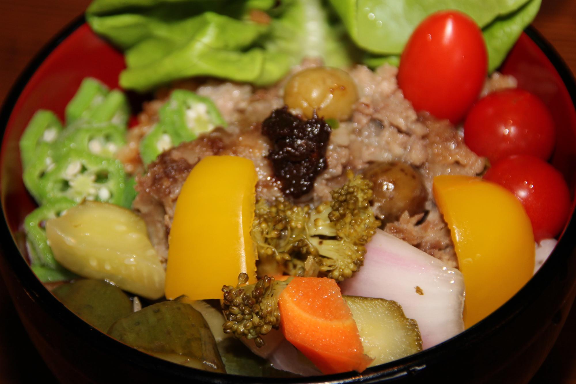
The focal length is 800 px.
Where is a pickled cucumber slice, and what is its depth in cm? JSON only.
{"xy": [107, 247], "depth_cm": 21.8}
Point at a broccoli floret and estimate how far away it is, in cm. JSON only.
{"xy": [317, 233], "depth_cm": 20.6}
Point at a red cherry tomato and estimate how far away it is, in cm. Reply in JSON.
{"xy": [444, 65], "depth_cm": 23.5}
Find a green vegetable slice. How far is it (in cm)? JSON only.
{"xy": [171, 335], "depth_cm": 18.4}
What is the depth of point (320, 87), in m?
0.237
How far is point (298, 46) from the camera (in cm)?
27.0
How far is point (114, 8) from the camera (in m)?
0.253
